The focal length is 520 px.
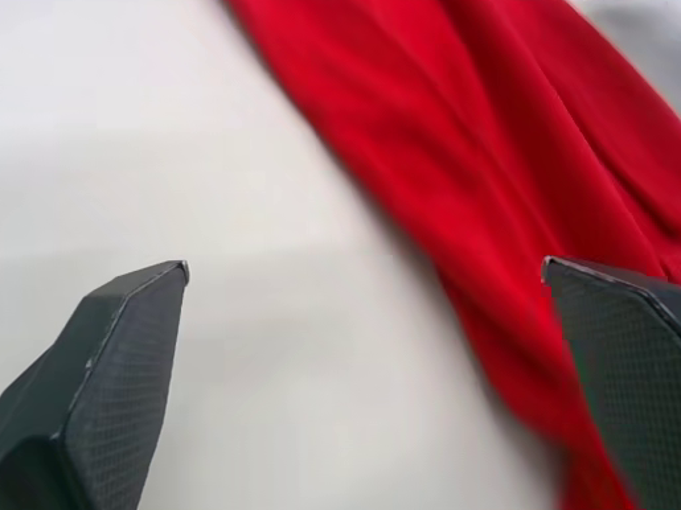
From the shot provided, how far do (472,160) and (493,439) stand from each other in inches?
3.56

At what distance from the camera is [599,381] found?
0.084 metres

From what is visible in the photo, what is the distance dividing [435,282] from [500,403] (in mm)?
41

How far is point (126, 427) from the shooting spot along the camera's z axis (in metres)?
0.068

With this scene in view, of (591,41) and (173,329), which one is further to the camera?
(591,41)

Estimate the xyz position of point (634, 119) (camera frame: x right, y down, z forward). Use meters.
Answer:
(0.123, -0.057, 0.222)

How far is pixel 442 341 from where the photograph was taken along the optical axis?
16.5 cm

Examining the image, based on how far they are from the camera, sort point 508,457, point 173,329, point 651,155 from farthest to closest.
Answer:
1. point 651,155
2. point 508,457
3. point 173,329

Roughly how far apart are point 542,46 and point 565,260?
0.174 m

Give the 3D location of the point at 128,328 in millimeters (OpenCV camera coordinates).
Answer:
(-29, 10, 70)

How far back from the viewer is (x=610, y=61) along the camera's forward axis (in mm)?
232

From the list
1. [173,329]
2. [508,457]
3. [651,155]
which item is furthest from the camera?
[651,155]

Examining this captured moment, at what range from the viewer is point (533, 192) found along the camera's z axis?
0.623 feet

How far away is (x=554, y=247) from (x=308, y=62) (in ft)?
0.357

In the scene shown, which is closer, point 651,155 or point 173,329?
point 173,329

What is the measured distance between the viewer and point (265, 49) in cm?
20.1

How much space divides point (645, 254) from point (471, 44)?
10.7 centimetres

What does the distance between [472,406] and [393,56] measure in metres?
0.129

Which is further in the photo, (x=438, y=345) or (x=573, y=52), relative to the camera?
(x=573, y=52)

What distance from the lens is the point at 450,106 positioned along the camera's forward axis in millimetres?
192

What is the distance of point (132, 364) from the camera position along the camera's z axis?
0.071 metres

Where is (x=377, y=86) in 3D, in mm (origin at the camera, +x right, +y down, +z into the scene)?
(13, -61, 187)

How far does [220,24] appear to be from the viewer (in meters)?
0.211
